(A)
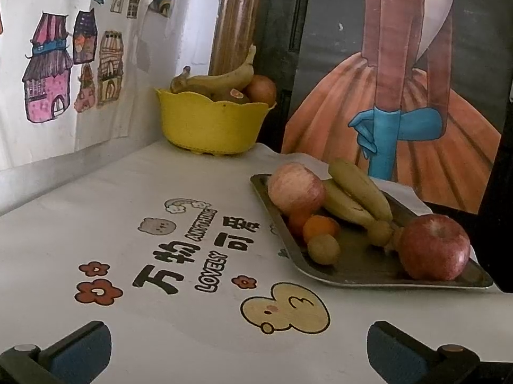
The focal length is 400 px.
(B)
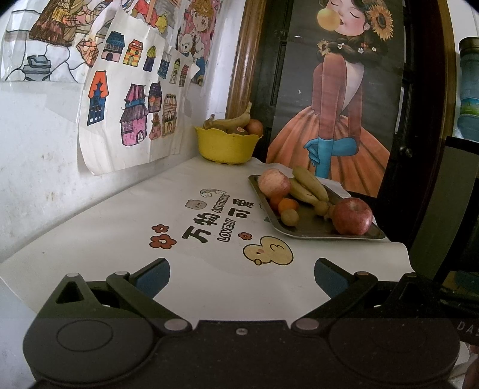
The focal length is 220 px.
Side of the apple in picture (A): right.
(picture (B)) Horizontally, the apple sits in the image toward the right.
